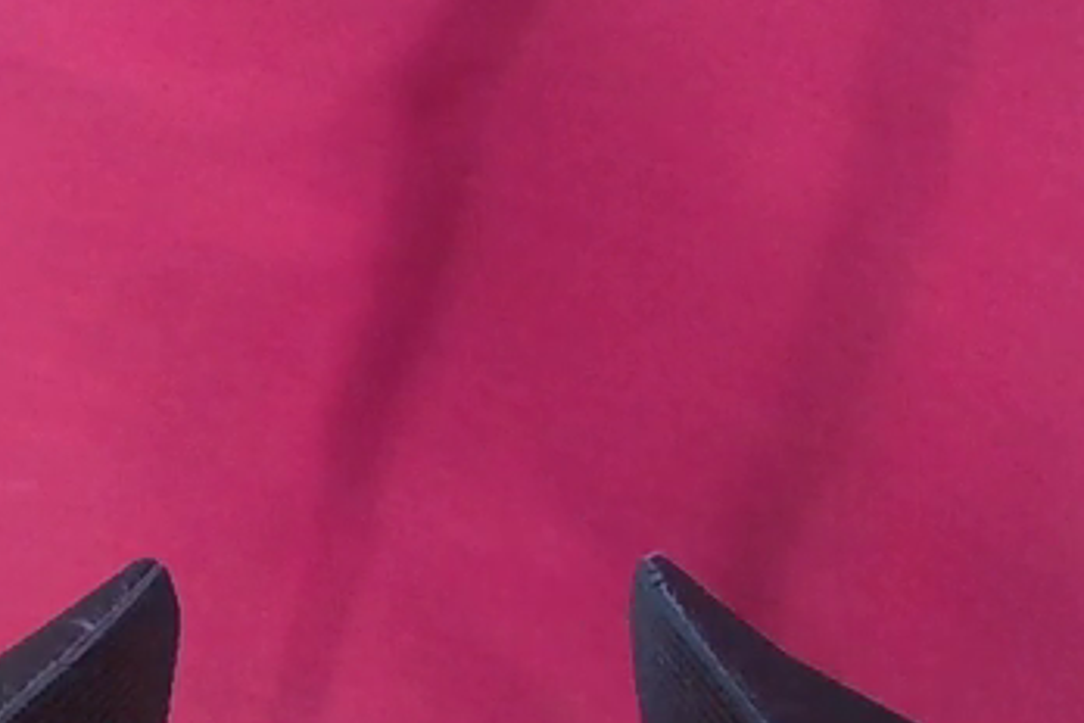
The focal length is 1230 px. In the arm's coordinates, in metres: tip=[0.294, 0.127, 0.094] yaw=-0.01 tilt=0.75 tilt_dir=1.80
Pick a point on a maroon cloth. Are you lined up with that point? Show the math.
Maroon cloth: pixel (515, 132)
Going straight down, the gripper lands at: (507, 468)
Gap right in the image ≈ 0.002 m
Gap up in the image ≈ 0.060 m
Image right, in the arm's axes = (cos(yaw), sin(yaw)) = (cos(-0.01), sin(-0.01)) = (1.000, -0.010)
Image up, in the arm's axes = (-sin(yaw), cos(yaw)) = (0.010, 1.000)
Move = gap right × image right + gap up × image up = 0.002 × (1.000, -0.010) + 0.060 × (0.010, 1.000) = (0.003, 0.060) m
Target = tip + move = (0.294, 0.127) + (0.003, 0.060) = (0.297, 0.187) m
Distance to move = √(0.003² + 0.060²) = 0.060 m
Lined up (within 0.02 m)? 0.060 ≥ 0.02, so no
